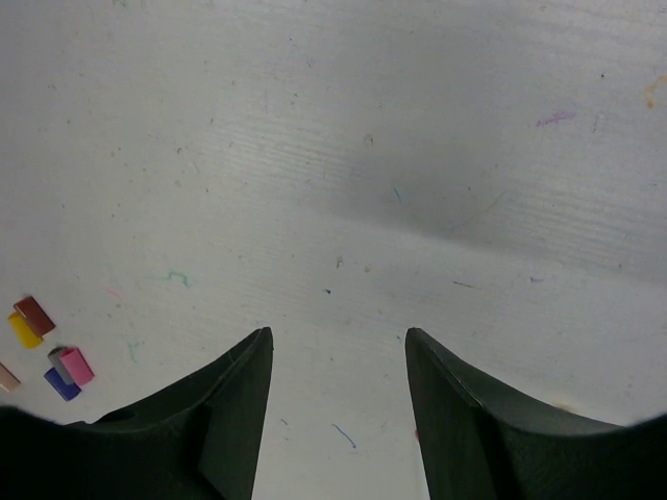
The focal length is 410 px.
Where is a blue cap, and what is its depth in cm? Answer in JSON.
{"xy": [70, 391], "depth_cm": 34.2}
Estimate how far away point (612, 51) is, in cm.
14.3
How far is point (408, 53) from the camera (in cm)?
16.2
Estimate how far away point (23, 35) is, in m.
0.207
